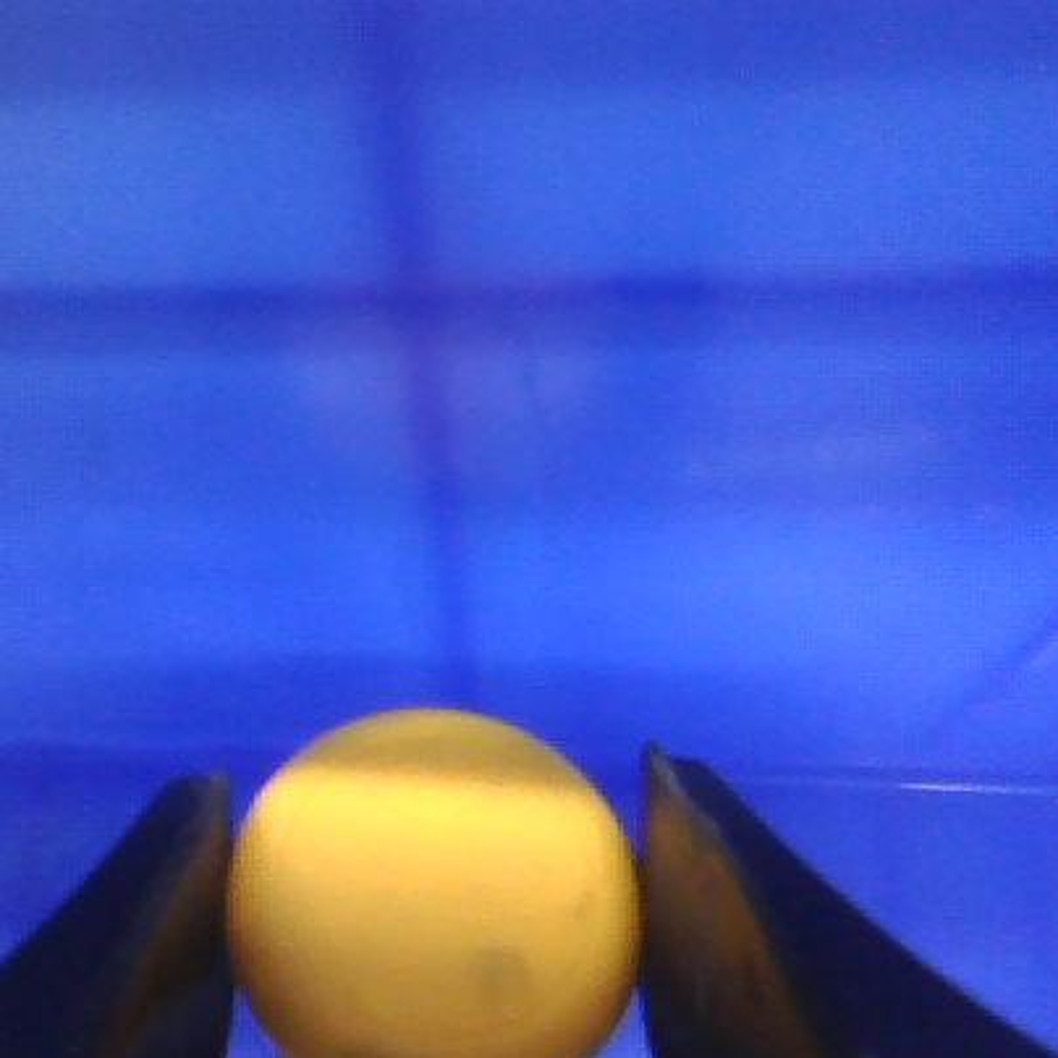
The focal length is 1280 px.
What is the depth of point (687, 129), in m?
0.070
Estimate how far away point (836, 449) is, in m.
0.102
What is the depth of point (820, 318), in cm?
8.5
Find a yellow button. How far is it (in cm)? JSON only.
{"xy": [433, 912], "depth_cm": 9.4}
